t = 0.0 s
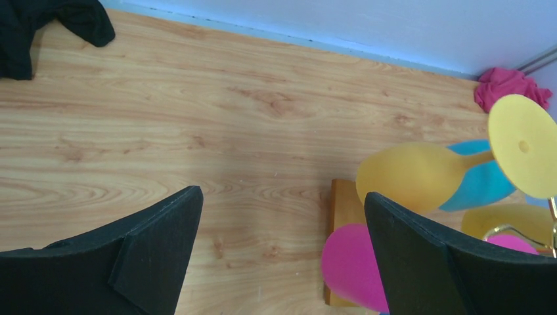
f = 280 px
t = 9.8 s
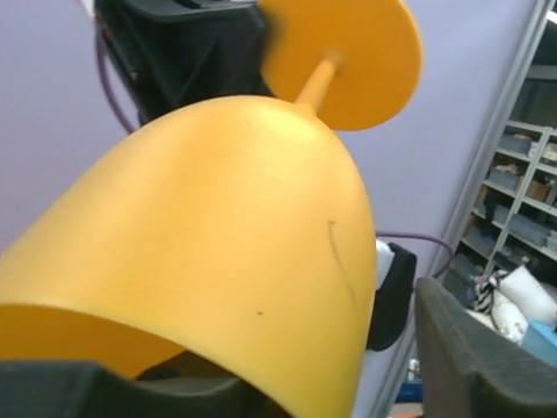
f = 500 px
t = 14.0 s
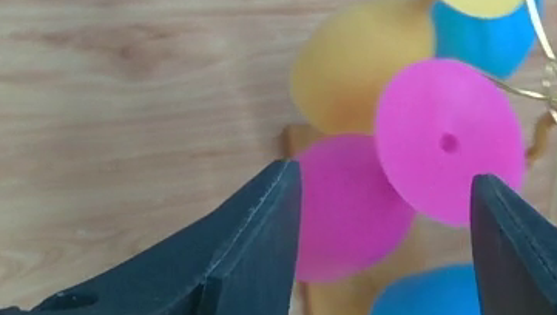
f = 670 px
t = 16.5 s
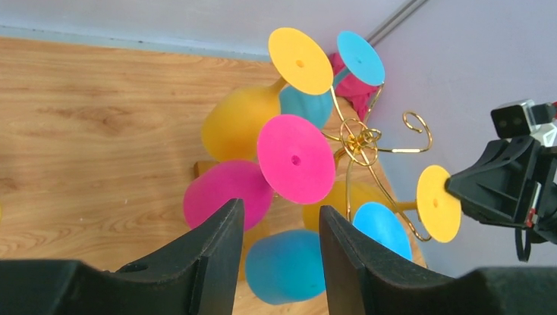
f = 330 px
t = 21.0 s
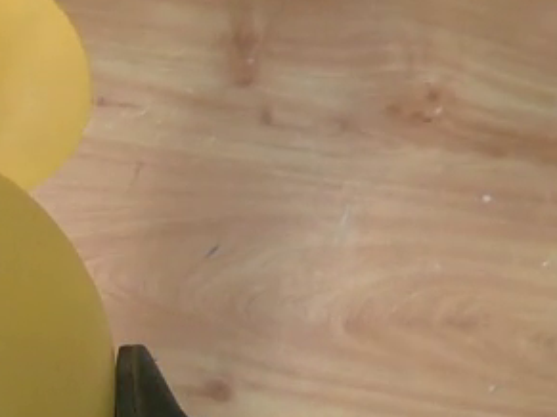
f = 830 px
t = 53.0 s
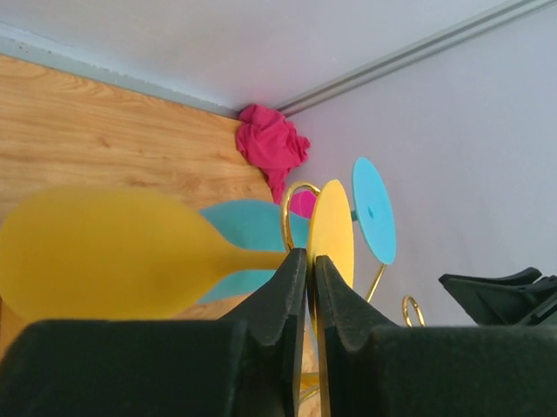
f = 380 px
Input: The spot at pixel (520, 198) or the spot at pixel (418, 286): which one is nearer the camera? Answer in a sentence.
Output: The spot at pixel (520, 198) is nearer.
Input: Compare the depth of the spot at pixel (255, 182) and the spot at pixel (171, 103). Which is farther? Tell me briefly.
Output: The spot at pixel (255, 182).
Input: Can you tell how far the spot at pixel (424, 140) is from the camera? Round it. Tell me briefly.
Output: Roughly 75 cm.
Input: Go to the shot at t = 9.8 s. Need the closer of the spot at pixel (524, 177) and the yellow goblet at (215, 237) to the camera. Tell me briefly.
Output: Going with the yellow goblet at (215, 237).
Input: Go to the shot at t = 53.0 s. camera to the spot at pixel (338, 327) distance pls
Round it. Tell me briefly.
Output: 7 cm or so.
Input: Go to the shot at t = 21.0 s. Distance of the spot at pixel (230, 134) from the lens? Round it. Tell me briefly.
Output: 39 cm, roughly.
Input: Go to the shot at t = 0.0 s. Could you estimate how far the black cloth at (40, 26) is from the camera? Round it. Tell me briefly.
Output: About 44 cm.
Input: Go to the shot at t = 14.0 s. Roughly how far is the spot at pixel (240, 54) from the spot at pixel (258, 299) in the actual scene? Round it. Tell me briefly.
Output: 57 cm or so.
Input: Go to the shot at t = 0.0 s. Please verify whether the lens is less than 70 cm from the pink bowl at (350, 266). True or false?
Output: true
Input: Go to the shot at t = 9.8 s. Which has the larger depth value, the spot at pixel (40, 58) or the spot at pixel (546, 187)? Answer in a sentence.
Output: I'd go with the spot at pixel (546, 187).
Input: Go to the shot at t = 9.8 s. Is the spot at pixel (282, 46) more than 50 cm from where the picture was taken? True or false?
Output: false
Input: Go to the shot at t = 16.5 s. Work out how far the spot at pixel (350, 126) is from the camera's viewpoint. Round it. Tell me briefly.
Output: Maybe 92 cm.
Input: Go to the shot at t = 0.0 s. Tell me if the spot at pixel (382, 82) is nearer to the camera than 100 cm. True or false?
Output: true
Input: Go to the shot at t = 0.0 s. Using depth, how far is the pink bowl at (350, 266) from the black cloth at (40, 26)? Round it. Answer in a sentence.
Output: The distance is about 57 cm.
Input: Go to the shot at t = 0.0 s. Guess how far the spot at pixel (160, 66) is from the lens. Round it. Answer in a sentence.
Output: The camera is 50 cm from the spot at pixel (160, 66).
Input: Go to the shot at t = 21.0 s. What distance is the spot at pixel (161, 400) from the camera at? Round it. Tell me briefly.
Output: Roughly 11 cm from the viewpoint.
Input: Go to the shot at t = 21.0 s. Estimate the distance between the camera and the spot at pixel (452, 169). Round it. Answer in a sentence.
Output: It's roughly 42 cm from the lens.
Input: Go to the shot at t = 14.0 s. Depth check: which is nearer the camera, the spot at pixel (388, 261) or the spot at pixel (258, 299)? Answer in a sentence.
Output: The spot at pixel (258, 299) is nearer.
